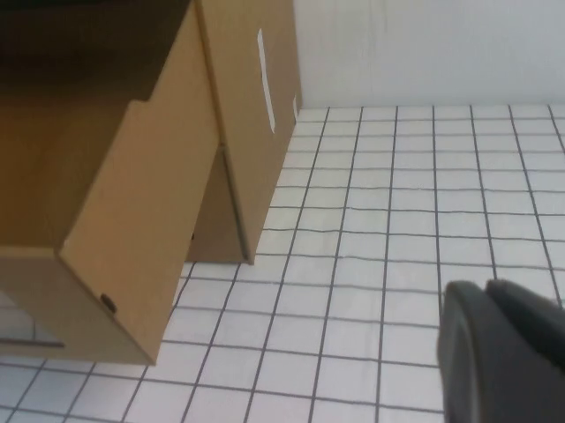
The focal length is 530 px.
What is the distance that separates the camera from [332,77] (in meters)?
0.734

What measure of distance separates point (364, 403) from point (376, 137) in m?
0.381

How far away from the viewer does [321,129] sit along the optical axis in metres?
0.717

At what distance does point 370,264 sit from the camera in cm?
50.8

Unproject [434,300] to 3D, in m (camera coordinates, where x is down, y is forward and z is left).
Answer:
(0.072, 0.465, -0.138)

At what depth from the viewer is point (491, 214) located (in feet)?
1.776

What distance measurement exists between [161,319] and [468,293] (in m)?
0.259

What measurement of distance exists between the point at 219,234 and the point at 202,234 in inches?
0.67

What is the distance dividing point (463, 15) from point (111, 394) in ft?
1.861

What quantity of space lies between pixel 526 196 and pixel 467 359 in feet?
1.794

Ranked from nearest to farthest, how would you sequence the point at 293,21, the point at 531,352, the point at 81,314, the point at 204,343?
1. the point at 531,352
2. the point at 81,314
3. the point at 204,343
4. the point at 293,21

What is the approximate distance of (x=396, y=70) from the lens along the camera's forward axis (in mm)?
709

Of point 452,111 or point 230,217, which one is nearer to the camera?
point 230,217

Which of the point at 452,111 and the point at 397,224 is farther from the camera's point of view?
the point at 452,111

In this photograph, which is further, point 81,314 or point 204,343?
point 204,343

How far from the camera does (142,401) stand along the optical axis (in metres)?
0.425

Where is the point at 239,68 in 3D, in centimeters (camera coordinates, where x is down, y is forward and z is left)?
(-12.8, 45.8, 3.1)

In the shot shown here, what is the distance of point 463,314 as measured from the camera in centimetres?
9.1

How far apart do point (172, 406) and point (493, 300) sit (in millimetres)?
367

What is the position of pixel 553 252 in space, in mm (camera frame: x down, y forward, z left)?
(32, 490, -253)

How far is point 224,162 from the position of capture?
0.444 m

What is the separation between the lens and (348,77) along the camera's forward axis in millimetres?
729

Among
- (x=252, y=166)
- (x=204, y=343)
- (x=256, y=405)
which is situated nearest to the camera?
(x=256, y=405)
